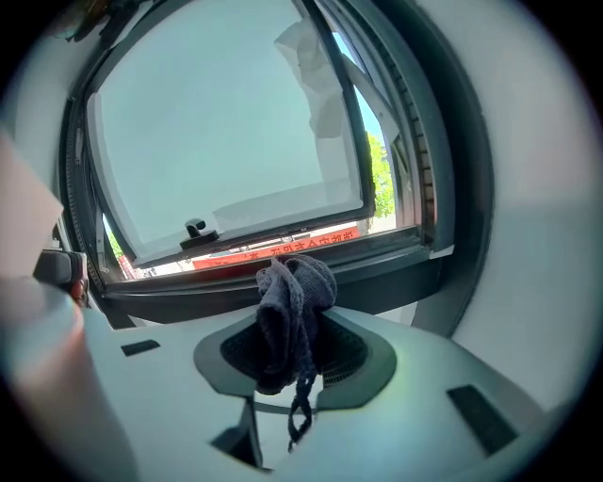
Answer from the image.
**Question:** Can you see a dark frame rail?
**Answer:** Yes

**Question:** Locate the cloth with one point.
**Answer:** (294, 299)

